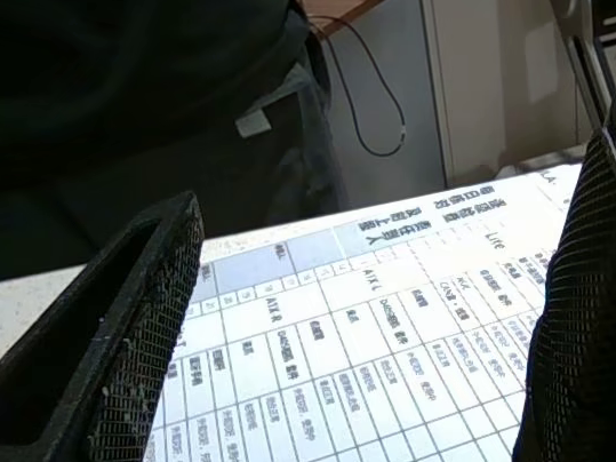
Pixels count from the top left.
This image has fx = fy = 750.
The distance between the lens and pixel x=72, y=103 is 47.4 cm.
The camera's distance to pixel x=606, y=61 comes out to 125.0 cm.
Seen from the camera, pixel x=608, y=311 lies at a depth of 8.7 cm.
The printed sheet at x=326, y=372 appears at a camera distance of 33.0 cm.
The range from the camera to pixel x=5, y=397 is 8.4 cm.
